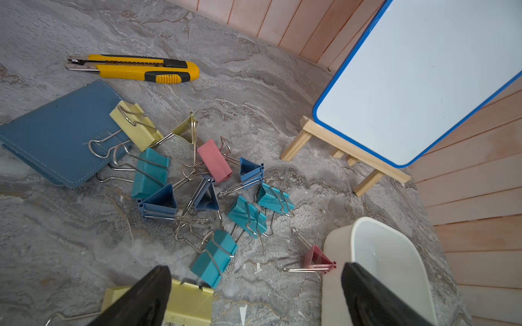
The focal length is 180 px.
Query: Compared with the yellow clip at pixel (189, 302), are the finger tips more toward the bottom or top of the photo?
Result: top
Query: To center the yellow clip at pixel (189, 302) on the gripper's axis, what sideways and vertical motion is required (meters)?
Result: 0.066 meters left, then 0.105 meters down
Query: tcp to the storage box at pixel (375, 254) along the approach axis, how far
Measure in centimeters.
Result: 17.1 centimeters
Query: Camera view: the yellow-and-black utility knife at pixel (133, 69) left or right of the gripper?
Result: left
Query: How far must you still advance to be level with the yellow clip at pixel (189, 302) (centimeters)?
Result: 4.2 centimeters
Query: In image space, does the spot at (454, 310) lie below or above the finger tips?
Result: below
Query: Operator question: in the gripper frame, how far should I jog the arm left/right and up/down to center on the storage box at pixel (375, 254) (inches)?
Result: 8.7 inches right, then 7.9 inches down
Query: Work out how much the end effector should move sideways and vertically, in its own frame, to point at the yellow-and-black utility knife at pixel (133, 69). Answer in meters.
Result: 0.161 meters left, then 0.087 meters up
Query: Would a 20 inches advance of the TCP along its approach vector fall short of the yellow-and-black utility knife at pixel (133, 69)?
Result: no
